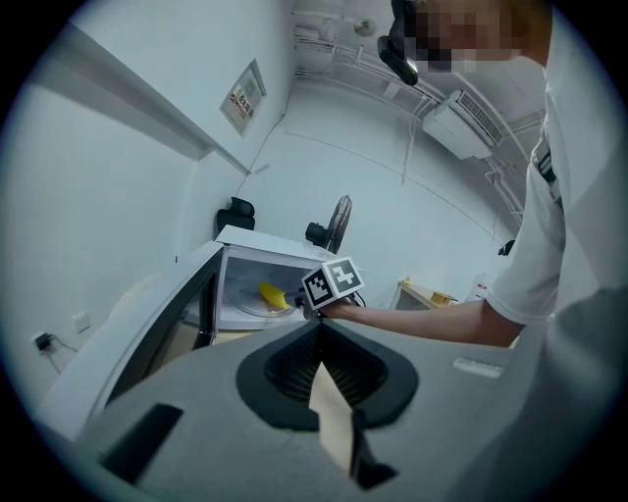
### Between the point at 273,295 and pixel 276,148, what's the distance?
Around 5.9 ft, point to point.

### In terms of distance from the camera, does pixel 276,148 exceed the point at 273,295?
Yes.

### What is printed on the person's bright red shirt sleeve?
The sleeve is white, not red.

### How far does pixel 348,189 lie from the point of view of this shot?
I'd estimate 5.5 ft.

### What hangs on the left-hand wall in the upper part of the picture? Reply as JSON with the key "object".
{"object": "framed picture"}

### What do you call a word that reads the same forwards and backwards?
A palindrome

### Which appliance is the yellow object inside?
The yellow object is inside the microwave.

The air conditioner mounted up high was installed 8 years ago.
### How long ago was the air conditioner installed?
8 years ago

